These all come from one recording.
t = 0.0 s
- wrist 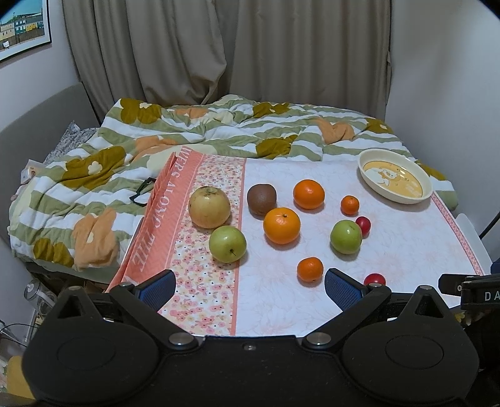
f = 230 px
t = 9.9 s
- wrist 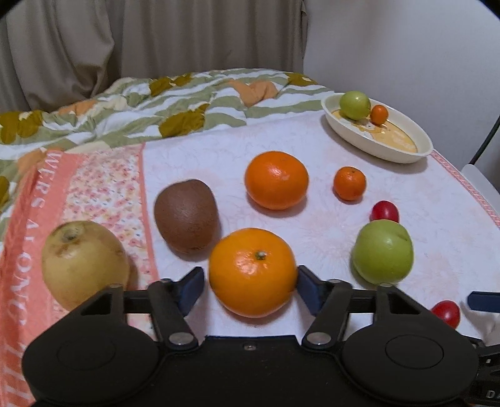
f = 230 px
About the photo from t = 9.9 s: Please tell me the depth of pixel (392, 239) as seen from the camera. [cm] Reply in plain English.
From where the picture was taken, pixel (392, 239) is about 14.4 cm away.

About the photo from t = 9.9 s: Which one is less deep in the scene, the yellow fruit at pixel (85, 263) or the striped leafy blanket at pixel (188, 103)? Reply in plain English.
Between the yellow fruit at pixel (85, 263) and the striped leafy blanket at pixel (188, 103), the one closer to the camera is the yellow fruit.

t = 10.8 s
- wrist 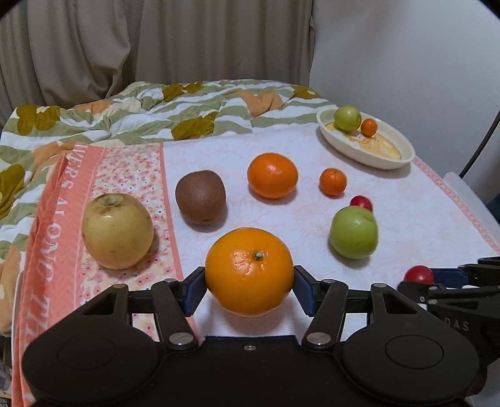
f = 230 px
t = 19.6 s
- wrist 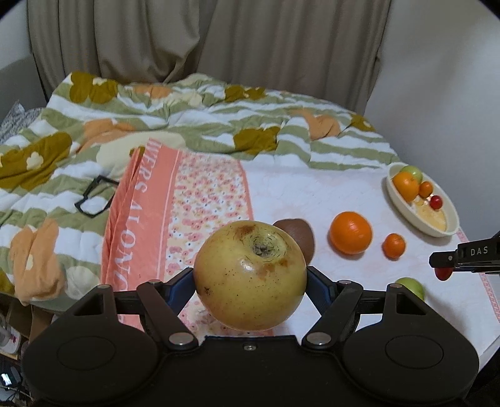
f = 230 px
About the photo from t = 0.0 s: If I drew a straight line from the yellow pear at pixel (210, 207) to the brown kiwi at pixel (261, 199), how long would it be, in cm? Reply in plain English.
From the yellow pear at pixel (210, 207) to the brown kiwi at pixel (261, 199) it is 9.2 cm.

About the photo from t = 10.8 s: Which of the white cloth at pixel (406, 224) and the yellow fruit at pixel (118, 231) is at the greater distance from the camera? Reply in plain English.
Of the white cloth at pixel (406, 224) and the yellow fruit at pixel (118, 231), the more distant from the viewpoint is the white cloth.

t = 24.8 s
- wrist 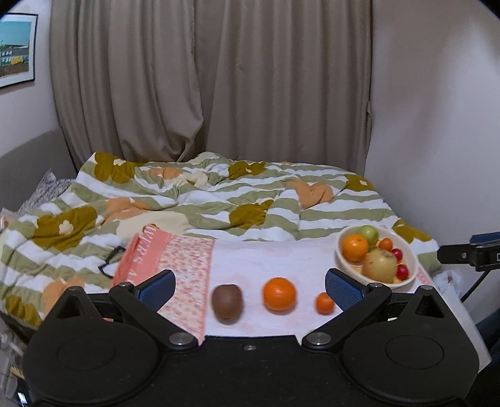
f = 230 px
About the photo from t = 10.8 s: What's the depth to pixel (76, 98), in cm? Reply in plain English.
The z-distance from the camera to pixel (76, 98) is 90.3 cm.

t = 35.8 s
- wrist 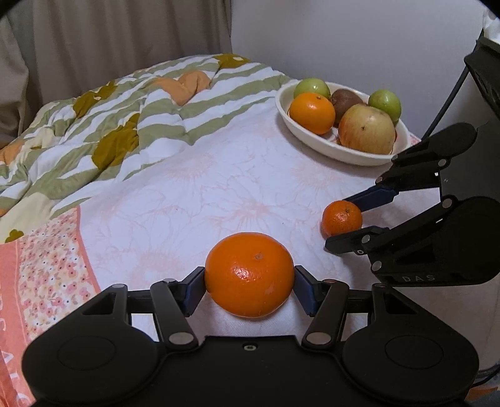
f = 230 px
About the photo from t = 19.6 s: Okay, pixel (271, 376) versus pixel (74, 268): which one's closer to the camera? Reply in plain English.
Between pixel (271, 376) and pixel (74, 268), the one more in the foreground is pixel (271, 376).

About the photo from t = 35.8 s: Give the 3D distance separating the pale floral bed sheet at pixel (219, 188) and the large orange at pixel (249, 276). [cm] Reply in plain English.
distance from the pale floral bed sheet at pixel (219, 188) to the large orange at pixel (249, 276) is roughly 12.6 cm

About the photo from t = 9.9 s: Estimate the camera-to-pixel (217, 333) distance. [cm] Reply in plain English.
The camera is separated from pixel (217, 333) by 14.6 cm.

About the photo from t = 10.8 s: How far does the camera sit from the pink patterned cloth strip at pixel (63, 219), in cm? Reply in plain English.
The range from the camera to the pink patterned cloth strip at pixel (63, 219) is 22.8 cm.

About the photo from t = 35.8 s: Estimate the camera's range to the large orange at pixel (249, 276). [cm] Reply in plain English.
The estimated depth of the large orange at pixel (249, 276) from the camera is 12.6 cm.

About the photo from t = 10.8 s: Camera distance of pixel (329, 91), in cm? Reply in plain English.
Looking through the camera, pixel (329, 91) is about 118.6 cm away.

